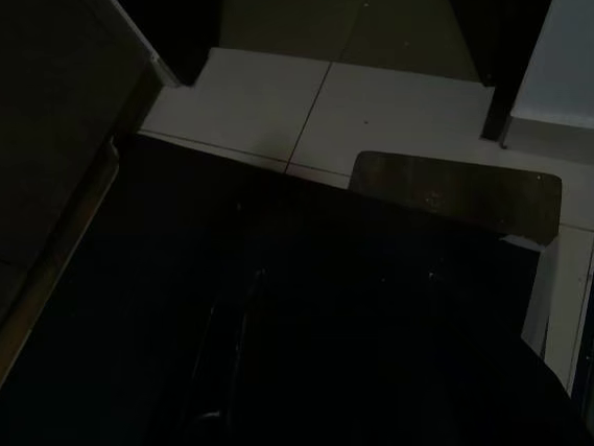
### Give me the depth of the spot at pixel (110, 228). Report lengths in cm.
91.8 cm.

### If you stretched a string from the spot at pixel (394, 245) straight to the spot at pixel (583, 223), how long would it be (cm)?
32.2 cm.

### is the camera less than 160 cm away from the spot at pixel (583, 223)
Yes.

